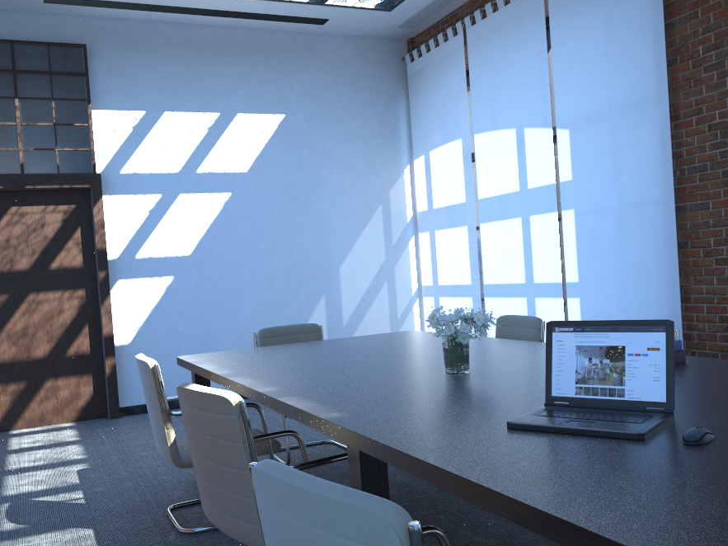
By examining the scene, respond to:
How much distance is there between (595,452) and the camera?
1.79 m

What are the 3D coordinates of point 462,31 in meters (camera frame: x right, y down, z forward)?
(1.02, -2.48, 7.58)

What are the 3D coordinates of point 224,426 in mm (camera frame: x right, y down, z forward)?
(-472, 521, 2457)

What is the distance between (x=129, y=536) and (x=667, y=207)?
4.20 metres

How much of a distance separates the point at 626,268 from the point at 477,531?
298cm

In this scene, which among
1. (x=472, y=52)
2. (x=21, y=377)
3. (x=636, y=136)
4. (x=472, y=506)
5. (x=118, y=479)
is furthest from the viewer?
(x=472, y=52)

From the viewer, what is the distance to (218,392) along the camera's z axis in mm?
2465

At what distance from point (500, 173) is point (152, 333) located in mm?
3858

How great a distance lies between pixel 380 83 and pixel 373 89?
0.39ft

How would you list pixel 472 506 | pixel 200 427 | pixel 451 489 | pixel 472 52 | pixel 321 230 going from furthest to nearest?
pixel 321 230, pixel 472 52, pixel 472 506, pixel 200 427, pixel 451 489

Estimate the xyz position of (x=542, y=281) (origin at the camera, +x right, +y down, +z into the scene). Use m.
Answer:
(1.62, 0.08, 6.67)

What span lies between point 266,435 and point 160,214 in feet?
16.3

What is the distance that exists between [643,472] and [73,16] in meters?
7.25

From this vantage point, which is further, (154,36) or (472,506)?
(154,36)

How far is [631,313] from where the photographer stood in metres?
5.71

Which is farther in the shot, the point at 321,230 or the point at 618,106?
the point at 321,230

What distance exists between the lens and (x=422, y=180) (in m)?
8.52

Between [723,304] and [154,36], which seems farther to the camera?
[154,36]

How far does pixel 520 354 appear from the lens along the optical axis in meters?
3.74

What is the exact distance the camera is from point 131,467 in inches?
205

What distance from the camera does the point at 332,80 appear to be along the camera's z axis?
8.38 meters

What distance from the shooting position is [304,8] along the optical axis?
7517 mm

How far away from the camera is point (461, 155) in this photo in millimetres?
7749
